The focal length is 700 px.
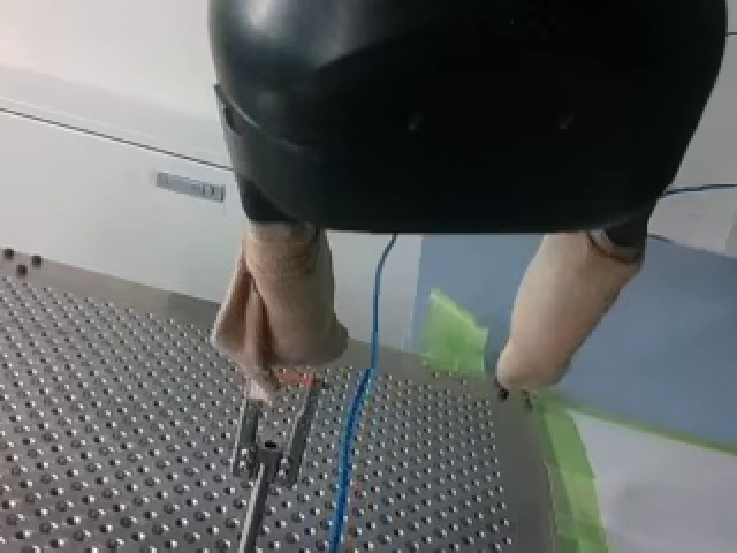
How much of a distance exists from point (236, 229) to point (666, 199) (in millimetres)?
810

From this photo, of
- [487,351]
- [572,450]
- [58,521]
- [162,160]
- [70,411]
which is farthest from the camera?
[162,160]

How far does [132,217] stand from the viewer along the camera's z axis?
1.186m

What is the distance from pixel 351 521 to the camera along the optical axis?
481 mm

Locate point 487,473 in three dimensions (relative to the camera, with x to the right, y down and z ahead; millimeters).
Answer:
(98, 163, 574)

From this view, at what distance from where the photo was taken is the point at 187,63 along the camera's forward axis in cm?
134.1

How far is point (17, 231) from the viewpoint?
3.944 ft

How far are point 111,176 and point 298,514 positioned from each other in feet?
2.791

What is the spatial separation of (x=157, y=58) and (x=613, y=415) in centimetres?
105.2

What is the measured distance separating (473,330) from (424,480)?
0.849 ft

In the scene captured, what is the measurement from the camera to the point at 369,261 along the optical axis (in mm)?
1145

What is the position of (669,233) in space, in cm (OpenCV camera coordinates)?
(58.5, -8.3, 135.4)

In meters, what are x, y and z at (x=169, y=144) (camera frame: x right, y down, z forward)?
(-0.326, -0.217, 1.166)

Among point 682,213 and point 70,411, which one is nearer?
point 70,411

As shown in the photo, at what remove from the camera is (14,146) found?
1.158 meters

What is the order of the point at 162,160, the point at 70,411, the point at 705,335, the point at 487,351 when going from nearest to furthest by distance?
1. the point at 70,411
2. the point at 487,351
3. the point at 705,335
4. the point at 162,160

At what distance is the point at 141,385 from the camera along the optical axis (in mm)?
575

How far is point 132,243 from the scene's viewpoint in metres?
1.198

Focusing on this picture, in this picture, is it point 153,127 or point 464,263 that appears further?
point 153,127

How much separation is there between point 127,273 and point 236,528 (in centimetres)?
84.9

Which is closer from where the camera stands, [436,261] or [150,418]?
[150,418]

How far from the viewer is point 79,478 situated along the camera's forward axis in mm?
460

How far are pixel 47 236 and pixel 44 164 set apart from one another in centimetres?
12.1
